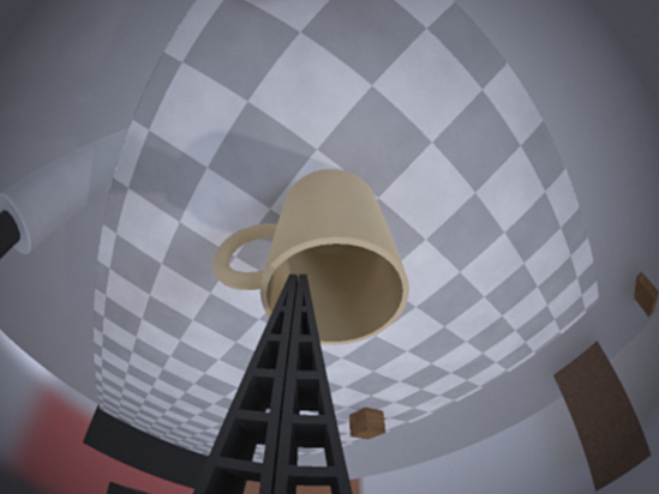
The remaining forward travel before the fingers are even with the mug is 0.055 m.
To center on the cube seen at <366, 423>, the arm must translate right.
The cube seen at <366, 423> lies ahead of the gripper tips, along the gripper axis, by 0.041 m.
